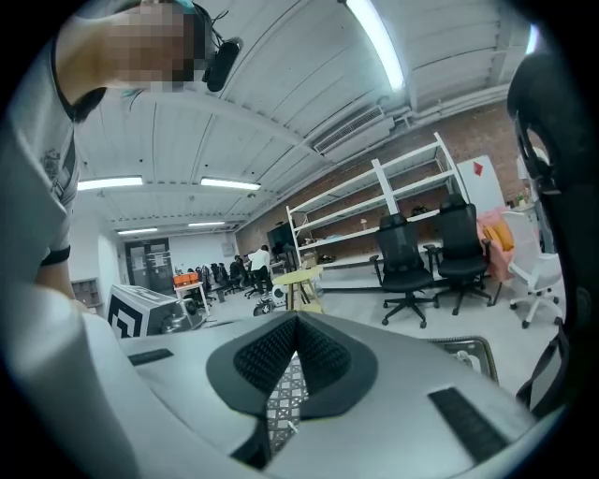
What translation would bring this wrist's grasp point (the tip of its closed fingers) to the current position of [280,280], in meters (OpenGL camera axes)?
(-0.192, -0.399, -1.287)

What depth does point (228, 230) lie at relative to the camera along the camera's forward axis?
4942 millimetres

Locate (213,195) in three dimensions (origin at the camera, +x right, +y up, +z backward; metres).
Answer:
(-1.967, 0.913, -2.883)

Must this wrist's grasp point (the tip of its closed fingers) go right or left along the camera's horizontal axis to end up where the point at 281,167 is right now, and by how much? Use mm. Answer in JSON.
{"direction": "left", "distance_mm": 359}

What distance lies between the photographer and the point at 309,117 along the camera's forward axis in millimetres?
1586

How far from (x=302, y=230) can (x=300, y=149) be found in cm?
160.8

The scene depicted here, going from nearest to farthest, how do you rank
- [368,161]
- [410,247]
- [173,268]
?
[410,247] < [368,161] < [173,268]

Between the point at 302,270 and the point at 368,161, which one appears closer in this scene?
the point at 302,270

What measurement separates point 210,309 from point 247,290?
1349 millimetres

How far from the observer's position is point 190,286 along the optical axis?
2.053 meters

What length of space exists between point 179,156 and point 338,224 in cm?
286.4

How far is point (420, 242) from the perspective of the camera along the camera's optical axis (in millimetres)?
1680

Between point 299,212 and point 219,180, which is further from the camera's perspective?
point 299,212

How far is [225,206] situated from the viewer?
3.565m

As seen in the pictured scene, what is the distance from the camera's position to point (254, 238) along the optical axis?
4750 millimetres

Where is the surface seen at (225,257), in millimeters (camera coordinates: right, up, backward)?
(-2768, -812, -4848)

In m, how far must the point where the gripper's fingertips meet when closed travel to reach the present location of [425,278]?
1.378

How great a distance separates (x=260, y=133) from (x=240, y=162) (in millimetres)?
690

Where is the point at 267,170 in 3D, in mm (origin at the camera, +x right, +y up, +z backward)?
(-642, 1282, -2599)

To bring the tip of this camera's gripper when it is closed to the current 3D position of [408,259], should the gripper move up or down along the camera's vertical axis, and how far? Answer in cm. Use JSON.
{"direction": "down", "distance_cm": 19.5}

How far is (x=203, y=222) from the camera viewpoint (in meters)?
3.566

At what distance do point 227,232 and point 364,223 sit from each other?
4.857 m

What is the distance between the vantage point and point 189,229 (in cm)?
396.5

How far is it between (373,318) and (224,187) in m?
3.301

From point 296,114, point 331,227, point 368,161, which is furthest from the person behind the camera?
point 331,227

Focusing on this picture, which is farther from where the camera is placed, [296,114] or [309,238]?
[309,238]

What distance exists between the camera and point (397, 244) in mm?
1325
